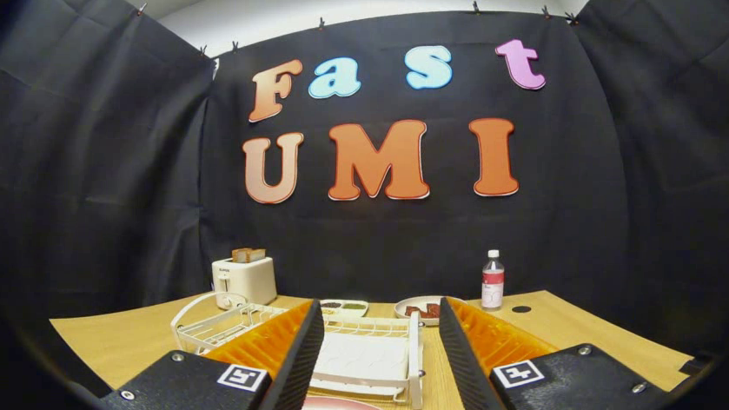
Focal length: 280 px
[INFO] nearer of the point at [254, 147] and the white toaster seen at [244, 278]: white toaster seen at [244, 278]
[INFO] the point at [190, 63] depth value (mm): 1043
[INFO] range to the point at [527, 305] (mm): 618
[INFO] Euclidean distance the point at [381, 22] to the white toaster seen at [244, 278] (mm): 1233
